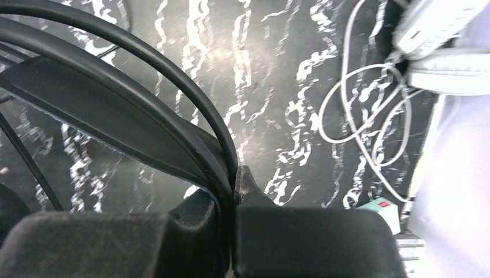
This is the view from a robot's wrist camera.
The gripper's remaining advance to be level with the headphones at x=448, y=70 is 182mm.
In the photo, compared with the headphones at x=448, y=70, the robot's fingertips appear lower.
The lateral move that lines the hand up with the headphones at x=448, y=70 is 265mm right.
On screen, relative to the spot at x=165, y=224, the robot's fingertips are higher.
